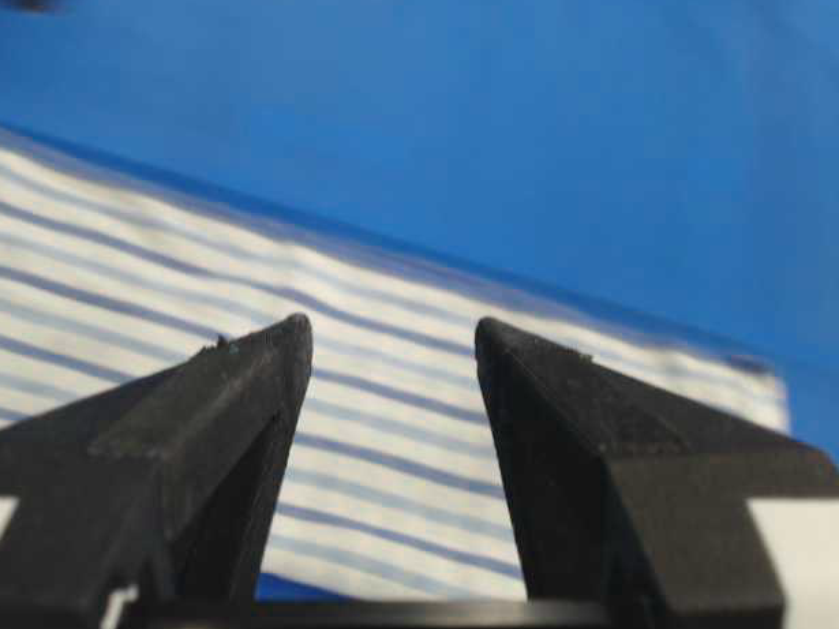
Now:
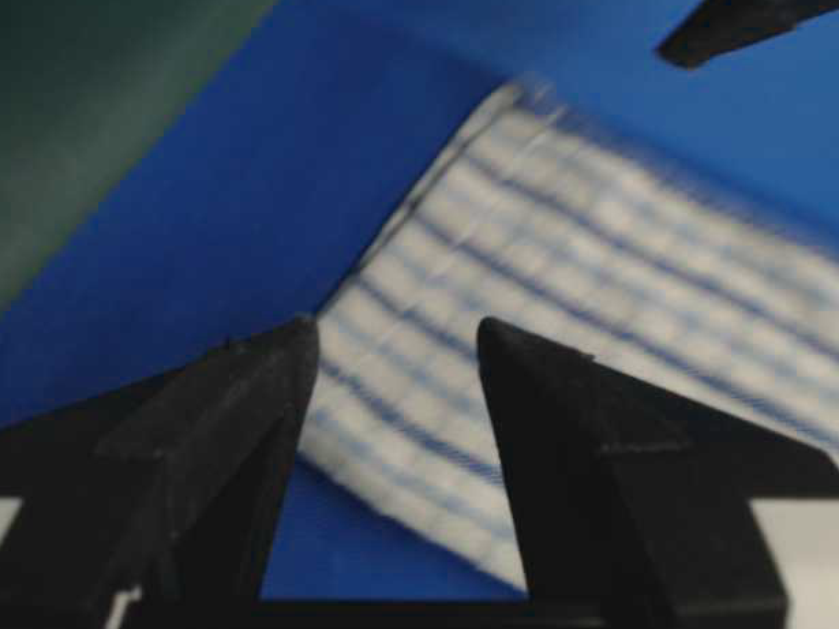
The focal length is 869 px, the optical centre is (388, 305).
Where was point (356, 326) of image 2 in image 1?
out of view
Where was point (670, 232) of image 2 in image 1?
[64, 204]
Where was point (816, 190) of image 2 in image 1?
[174, 162]
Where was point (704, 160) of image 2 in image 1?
[92, 152]
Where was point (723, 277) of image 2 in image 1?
[102, 228]
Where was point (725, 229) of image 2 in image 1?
[105, 197]
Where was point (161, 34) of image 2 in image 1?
out of view
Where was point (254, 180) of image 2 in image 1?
out of view
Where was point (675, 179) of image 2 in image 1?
[70, 168]
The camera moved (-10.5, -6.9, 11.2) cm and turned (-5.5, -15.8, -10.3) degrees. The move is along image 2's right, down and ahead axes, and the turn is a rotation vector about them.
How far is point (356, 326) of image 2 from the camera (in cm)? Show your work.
Match in image 1: out of view, so can't triangulate
Estimated depth ≈ 24.8 cm
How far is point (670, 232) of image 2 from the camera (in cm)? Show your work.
Match in image 1: (64, 204)
Lens distortion: small
Without the rotation = (64, 204) rotated by (5.5, 15.8, 10.3) degrees = (342, 93)
Disparity in x = 342 - 670 = -328 px
Pixels from centre = 342 - 388 = -46 px
Depth = (focal length × move right - pixels from centre × move ahead) / disparity = (869 × (-10.5) - (-46) × 11.2) / (-328) = (-9124.5 - (-515.2)) / (-328) = -8609.3 / (-328) = 26.2 cm
